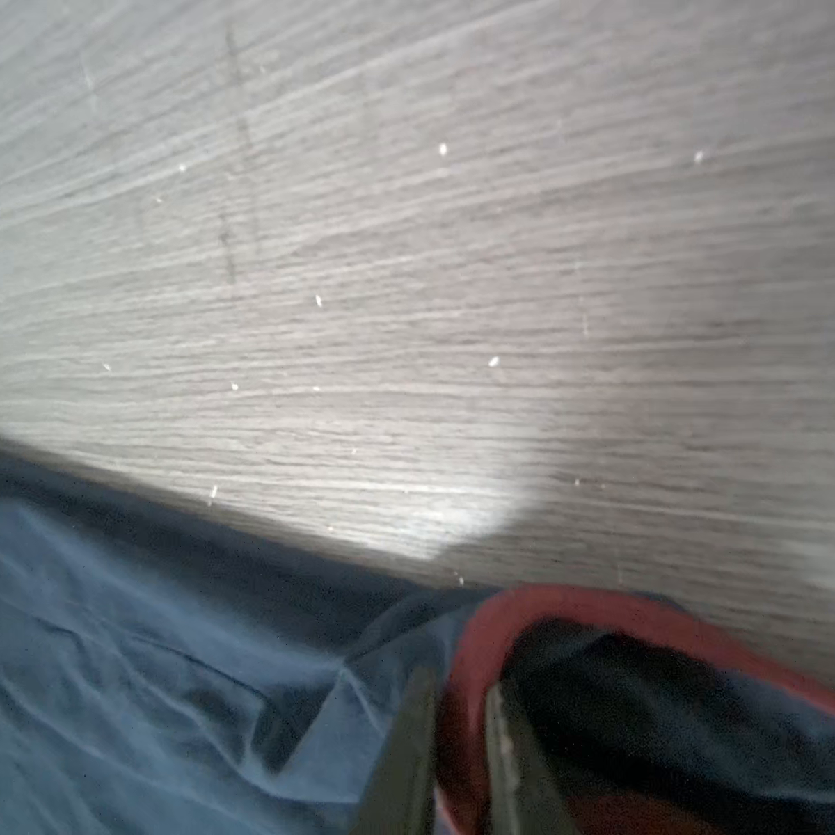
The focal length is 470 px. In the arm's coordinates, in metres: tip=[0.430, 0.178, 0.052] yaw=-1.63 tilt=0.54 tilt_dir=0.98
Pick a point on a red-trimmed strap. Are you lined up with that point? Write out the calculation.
Red-trimmed strap: at (698, 645)
Where the gripper would land: (467, 684)
Offset right in the image ≈ 0.041 m
Offset up in the image ≈ 0.002 m
Image right, in the arm's axes = (cos(yaw), sin(yaw)) = (cos(-1.63), sin(-1.63)) = (-0.059, -0.998)
Image up, in the arm's axes = (-sin(yaw), cos(yaw)) = (0.998, -0.059)
Move = offset right × image right + offset up × image up = 0.041 × (-0.059, -0.998) + 0.002 × (0.998, -0.059) = (0.000, -0.041) m
Target = tip + move = (0.430, 0.178) + (0.000, -0.041) = (0.430, 0.137) m
Distance to move = √(0.000² + (-0.041)²) = 0.041 m
Lined up (within 0.02 m)? 0.041 ≥ 0.02, so no
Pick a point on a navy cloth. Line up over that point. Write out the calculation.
Navy cloth: at (175, 668)
Where the gripper would land: (467, 684)
Offset right in the image ≈ -0.132 m
Offset up in the image ≈ -0.054 m, ignoring height (the point only appears above the landing spot because of the viewpoint)
Image right, in the arm's axes = (cos(yaw), sin(yaw)) = (cos(-1.63), sin(-1.63)) = (-0.059, -0.998)
Image up, in the arm's axes = (-sin(yaw), cos(yaw)) = (0.998, -0.059)
Move = offset right × image right + offset up × image up = -0.132 × (-0.059, -0.998) + (-0.054) × (0.998, -0.059) = (-0.046, 0.135) m
Target = tip + move = (0.430, 0.178) + (-0.046, 0.135) = (0.384, 0.313) m
Distance to move = √((-0.046)² + 0.135²) = 0.143 m
Lined up before moving (within 0.02 m)? 0.143 ≥ 0.02, so no
